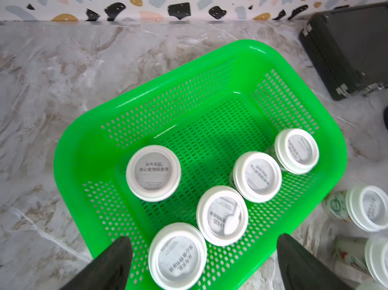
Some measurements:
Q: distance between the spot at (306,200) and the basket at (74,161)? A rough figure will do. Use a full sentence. distance from the spot at (306,200) to the basket at (74,161) is roughly 30 cm
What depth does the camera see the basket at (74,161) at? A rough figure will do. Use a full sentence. The distance from the camera to the basket at (74,161) comes out to 21 cm.
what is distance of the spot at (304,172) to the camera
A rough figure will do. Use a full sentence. Seen from the camera, the spot at (304,172) lies at a depth of 25 cm.
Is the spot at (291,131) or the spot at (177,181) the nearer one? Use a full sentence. Between the spot at (291,131) and the spot at (177,181), the one closer to the camera is the spot at (177,181).
